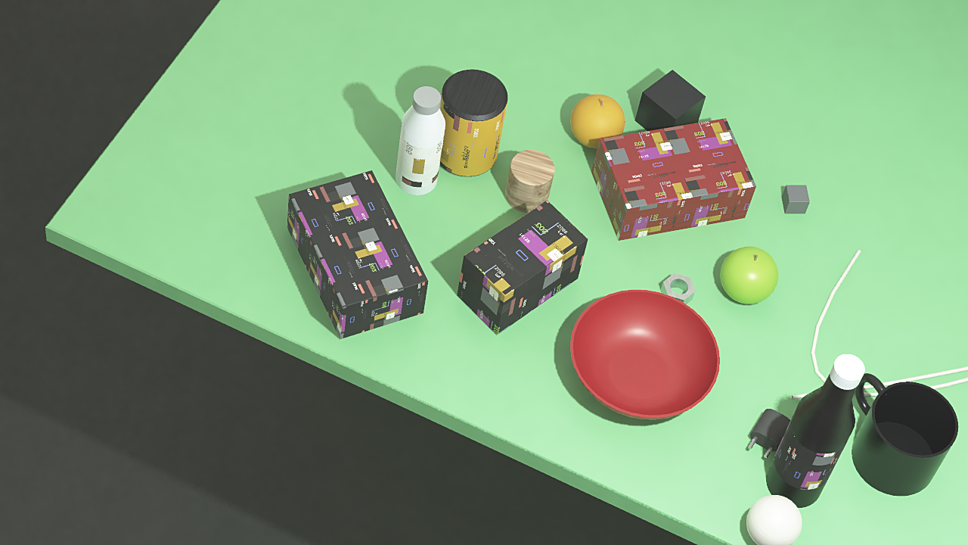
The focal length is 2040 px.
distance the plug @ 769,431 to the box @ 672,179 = 32 cm
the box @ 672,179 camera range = 229 cm
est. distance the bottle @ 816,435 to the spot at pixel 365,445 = 98 cm
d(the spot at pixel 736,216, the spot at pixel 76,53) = 130 cm
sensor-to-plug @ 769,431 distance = 216 cm
